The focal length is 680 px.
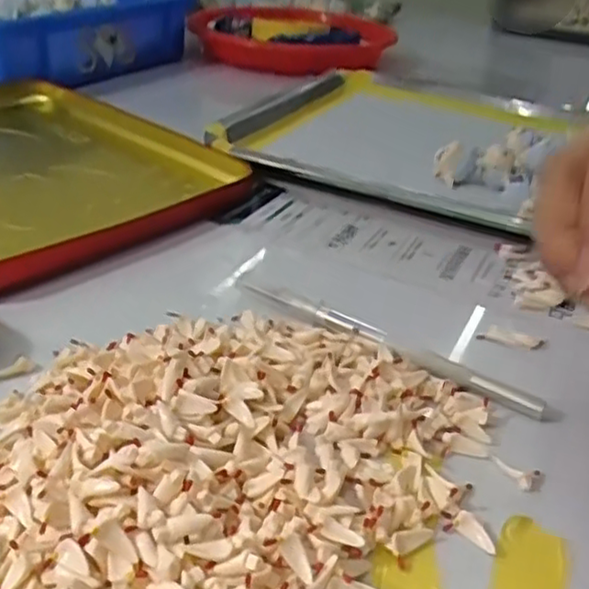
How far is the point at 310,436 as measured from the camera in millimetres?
240

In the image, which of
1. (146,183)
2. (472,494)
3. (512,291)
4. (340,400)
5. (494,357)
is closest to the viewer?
(472,494)

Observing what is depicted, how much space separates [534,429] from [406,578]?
0.090 meters

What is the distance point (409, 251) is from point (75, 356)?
0.601ft

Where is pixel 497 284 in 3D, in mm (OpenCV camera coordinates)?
(104, -5, 345)

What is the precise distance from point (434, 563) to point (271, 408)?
0.252 ft

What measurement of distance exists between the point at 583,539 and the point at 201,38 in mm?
613

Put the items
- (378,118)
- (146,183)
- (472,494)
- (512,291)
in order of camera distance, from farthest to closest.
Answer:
1. (378,118)
2. (146,183)
3. (512,291)
4. (472,494)

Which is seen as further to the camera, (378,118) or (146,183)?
(378,118)

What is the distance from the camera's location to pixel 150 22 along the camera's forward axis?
64.5 centimetres

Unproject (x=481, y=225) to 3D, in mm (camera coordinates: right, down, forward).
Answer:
(105, -39, 382)

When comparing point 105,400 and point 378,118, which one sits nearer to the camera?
point 105,400

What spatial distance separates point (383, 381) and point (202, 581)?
10.9 cm

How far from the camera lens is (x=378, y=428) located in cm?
23.8

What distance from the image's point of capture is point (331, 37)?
0.743 metres

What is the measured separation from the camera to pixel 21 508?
7.88 inches

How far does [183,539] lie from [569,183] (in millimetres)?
151

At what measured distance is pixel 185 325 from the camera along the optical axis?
295 millimetres

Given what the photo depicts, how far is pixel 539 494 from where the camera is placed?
8.96 inches

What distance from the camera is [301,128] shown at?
699mm

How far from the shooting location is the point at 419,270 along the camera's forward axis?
348 mm

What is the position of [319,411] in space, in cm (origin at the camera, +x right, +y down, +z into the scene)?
(0.9, 4.3, 24.8)

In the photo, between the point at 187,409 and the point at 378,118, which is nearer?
the point at 187,409
